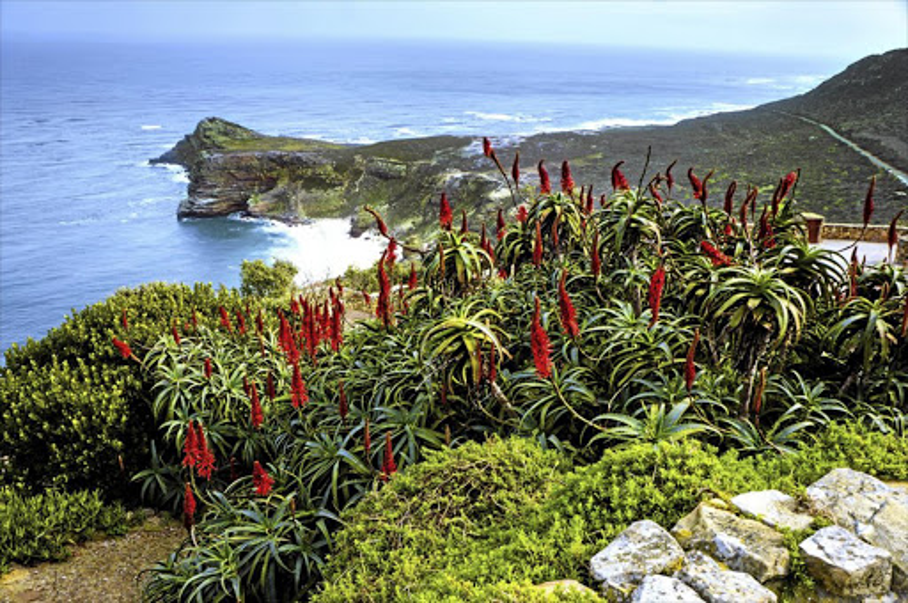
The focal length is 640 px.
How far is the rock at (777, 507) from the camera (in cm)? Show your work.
Endpoints: (739, 494), (810, 527)
Physical size ≈ 34.3 cm
Size in pixels = √((810 - 739)² + (527 - 494)²) = 78 px
Depth = focal length × physical size / size in pixels = 640 × 34.3 / 78 = 281.4 cm
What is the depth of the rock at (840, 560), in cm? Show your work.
Endpoints: (802, 541), (890, 589)
Physical size ≈ 36.6 cm
Size in pixels = √((890 - 802)² + (589 - 541)²) = 100 px
Depth = focal length × physical size / size in pixels = 640 × 36.6 / 100 = 234.2 cm
